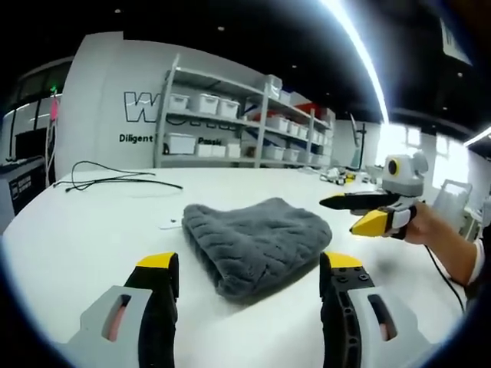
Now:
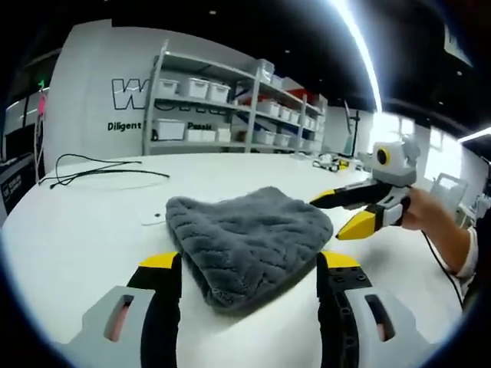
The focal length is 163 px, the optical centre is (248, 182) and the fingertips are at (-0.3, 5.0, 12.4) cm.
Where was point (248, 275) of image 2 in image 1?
[253, 265]
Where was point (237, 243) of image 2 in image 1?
[245, 240]
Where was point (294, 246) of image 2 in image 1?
[294, 245]
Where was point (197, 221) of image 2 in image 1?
[212, 223]
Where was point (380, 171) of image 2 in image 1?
[390, 181]
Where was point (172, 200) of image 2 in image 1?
[189, 206]
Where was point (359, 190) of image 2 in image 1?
[368, 197]
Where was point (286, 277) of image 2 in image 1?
[287, 272]
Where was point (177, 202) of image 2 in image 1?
[194, 208]
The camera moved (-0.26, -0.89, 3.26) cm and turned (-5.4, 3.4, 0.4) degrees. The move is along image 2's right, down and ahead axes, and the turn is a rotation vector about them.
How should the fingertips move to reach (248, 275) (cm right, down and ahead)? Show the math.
In image 1: (253, 265)
Lens distortion: significant, but it mostly cancels in the depth
Corrected for the turn = (253, 265) rotated by (5.4, -3.4, -0.4) degrees = (244, 246)
Disparity in y = 246 - 275 = -29 px
Pixels from centre = 246 - 182 = 64 px
Depth = (focal length * move down - pixels from centre * move ahead) / disparity = (163 * (-0.89) - 64 * 3.26) / (-29) = (-145.07 - 208.64) / (-29) = -353.71 / (-29) = 12.2 cm
Right of the camera ~ 0.0 cm
Down from the camera ~ 7.9 cm
Offset = (right, down, depth) - fingertips = (0.0, 7.9, 12.2) - (-0.3, 5.0, 12.4) = (0.3, 2.9, -0.2) cm
Is that point where the fingertips would close? no
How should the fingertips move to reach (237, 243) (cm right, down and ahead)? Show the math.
In image 1: (245, 240)
Lens distortion: small
Corrected for the turn = (245, 240) rotated by (5.4, -3.4, -0.4) degrees = (236, 223)
Disparity in y = 223 - 243 = -20 px
Pixels from centre = 223 - 182 = 41 px
Depth = (focal length * move down - pixels from centre * move ahead) / disparity = (163 * (-0.89) - 41 * 3.26) / (-20) = (-145.07 - 133.66) / (-20) = -278.73 / (-20) = 13.9 cm
Right of the camera ~ -1.0 cm
Down from the camera ~ 5.5 cm
Offset = (right, down, depth) - fingertips = (-1.0, 5.5, 13.9) - (-0.3, 5.0, 12.4) = (-0.7, 0.5, 1.5) cm
Is that point where the fingertips would close? maybe
